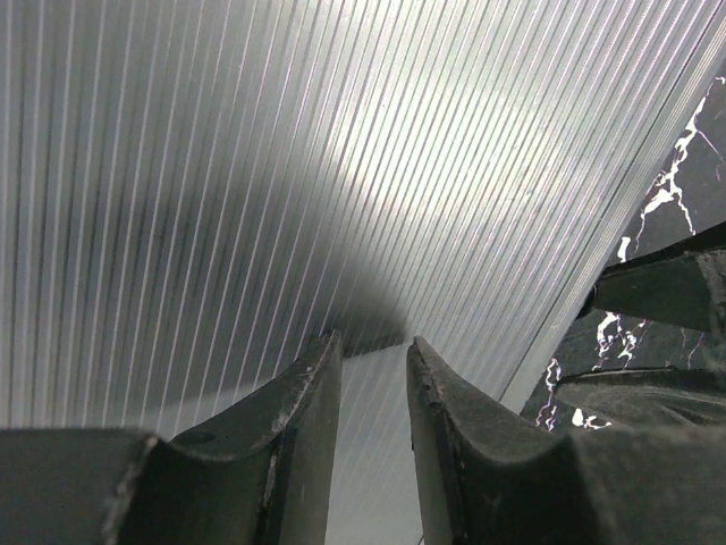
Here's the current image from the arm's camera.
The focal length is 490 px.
(1) Tell me how far into the scene the spot at (377, 328) sits, measured from the camera. (in millimeters)
Solution: From the viewpoint of this photo, the spot at (377, 328) is 149 millimeters away.
(2) How far is the spot at (70, 417) from where the picture was taken, in millimeters?
Solution: Along the camera's viewing axis, the spot at (70, 417) is 136 millimeters out.
(3) How far is the spot at (263, 332) from me, looking through this camera, in millimeters?
Solution: Measured from the camera, the spot at (263, 332) is 138 millimeters away.
(4) Camera distance of the spot at (528, 243), in millimeters?
Solution: The camera's distance to the spot at (528, 243) comes out to 149 millimeters.
(5) What's the range from the camera to the spot at (630, 126), in millimeters?
Solution: The image puts the spot at (630, 126) at a depth of 139 millimeters.
